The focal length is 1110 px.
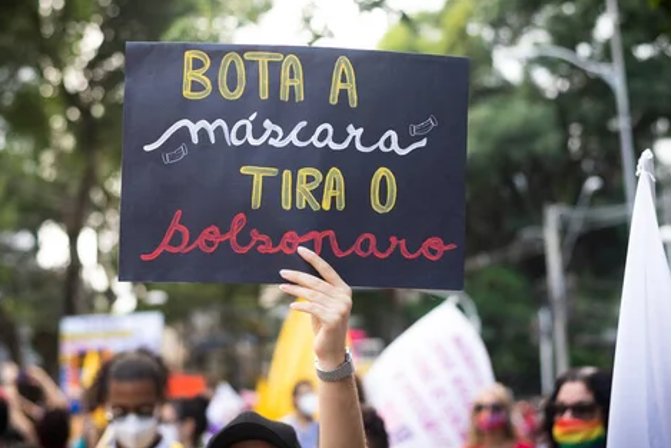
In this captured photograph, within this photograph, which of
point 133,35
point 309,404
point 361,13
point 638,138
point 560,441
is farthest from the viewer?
point 638,138

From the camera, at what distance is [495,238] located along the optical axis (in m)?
38.5

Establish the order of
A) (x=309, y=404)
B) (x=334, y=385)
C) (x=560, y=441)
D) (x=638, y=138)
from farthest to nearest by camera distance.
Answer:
(x=638, y=138) > (x=309, y=404) > (x=560, y=441) > (x=334, y=385)

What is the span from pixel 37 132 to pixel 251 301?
17.1 m

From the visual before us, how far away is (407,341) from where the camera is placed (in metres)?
7.72

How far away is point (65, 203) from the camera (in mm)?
25055

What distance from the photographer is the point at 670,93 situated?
31.6 metres

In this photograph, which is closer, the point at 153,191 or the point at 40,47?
the point at 153,191

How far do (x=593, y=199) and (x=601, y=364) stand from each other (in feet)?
17.9

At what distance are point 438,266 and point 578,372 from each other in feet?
5.26

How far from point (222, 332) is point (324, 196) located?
36.9 meters

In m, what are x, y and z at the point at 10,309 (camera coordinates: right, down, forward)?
(-7.09, 1.87, 24.19)

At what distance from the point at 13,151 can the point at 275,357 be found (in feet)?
49.7

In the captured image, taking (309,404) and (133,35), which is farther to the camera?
(133,35)

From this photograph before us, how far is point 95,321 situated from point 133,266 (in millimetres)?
10806

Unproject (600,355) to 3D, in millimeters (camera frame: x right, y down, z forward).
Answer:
(8893, 4422, 37495)

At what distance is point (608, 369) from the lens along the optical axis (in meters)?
4.68

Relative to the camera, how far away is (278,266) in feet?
10.0

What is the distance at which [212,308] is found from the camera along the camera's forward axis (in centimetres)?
3460

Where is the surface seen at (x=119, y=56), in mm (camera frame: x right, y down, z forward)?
(-3627, -2810, 18556)

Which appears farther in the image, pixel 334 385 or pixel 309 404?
pixel 309 404

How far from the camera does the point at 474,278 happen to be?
38218 millimetres

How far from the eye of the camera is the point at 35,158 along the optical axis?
2119cm
